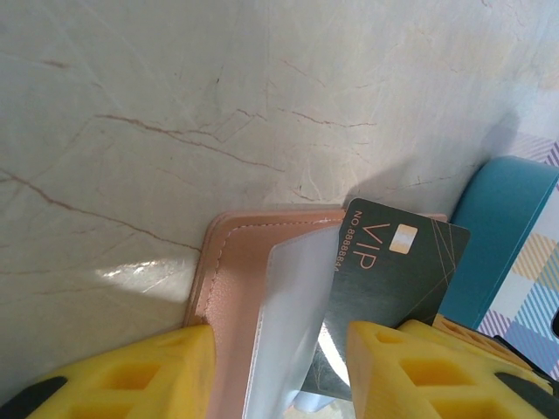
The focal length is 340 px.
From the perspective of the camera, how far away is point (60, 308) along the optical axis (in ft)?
0.20

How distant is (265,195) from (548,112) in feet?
1.47

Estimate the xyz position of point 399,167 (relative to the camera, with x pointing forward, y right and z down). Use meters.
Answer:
(0.147, 0.054, -0.019)

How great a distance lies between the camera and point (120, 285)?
0.07m

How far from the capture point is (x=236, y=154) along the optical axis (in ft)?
0.25

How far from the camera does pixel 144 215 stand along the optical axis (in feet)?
0.22

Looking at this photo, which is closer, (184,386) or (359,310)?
(184,386)

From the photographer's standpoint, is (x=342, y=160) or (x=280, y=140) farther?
(x=342, y=160)

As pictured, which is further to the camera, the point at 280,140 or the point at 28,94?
the point at 280,140

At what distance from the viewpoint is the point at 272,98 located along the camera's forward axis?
0.08 m

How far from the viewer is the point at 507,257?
221mm

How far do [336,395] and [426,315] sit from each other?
0.176 ft

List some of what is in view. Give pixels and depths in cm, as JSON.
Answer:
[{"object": "thin dark charcoal plastic card", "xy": [393, 279], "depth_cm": 13.6}, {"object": "oval tray", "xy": [501, 217], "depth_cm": 22.3}, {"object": "tabletop", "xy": [175, 105], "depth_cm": 6.2}]

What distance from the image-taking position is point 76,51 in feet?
0.16

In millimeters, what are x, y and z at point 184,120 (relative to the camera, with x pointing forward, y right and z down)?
(65, -17, -17)

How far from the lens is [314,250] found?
0.11 m

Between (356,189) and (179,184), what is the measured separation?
76 millimetres

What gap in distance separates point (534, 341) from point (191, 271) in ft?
2.66
